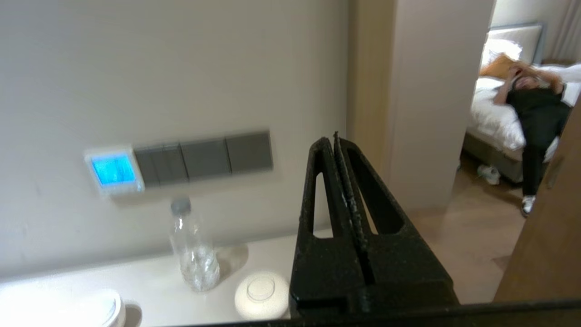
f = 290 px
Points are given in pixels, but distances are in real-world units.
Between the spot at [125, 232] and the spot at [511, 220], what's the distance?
Roughly 228.2 cm.

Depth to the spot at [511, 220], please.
Roughly 195.8 cm.

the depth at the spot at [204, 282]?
Roughly 56.4 cm.

